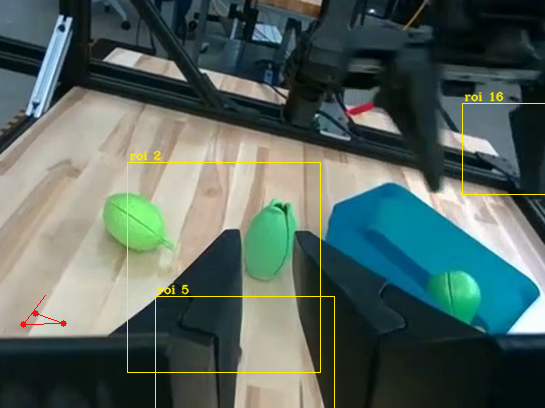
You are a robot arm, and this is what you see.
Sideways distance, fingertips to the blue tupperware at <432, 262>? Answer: right 212 millimetres
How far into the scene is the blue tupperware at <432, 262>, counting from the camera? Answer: 475 millimetres
